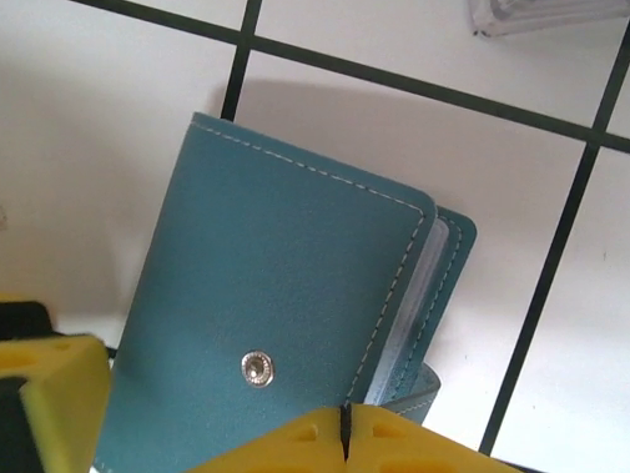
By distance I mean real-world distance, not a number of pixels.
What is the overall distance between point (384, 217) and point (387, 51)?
55mm

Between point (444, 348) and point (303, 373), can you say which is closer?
point (303, 373)

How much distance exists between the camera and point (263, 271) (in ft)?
0.38

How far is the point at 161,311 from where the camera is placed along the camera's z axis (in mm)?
130

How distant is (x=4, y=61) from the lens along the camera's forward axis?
14.6 centimetres

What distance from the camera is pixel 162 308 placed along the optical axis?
0.13 metres

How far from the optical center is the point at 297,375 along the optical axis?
114 millimetres

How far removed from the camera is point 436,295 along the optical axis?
5.10 inches

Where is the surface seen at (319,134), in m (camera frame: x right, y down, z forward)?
(0.002, -0.029, 0.139)

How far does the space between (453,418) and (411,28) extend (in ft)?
0.37

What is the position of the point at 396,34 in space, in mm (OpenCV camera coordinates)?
(22, -55, 134)

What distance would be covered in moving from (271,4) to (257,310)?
0.272ft

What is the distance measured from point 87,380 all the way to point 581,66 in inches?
5.89

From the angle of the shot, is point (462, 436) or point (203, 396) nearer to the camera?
point (203, 396)

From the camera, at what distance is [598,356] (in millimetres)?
139

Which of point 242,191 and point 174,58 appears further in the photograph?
point 174,58

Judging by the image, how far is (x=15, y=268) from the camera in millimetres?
154

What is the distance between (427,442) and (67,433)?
0.08m

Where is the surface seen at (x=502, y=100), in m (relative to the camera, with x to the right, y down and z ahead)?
(0.051, -0.037, 0.133)

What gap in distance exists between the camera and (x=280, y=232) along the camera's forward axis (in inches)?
4.50

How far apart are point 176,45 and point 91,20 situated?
0.083ft
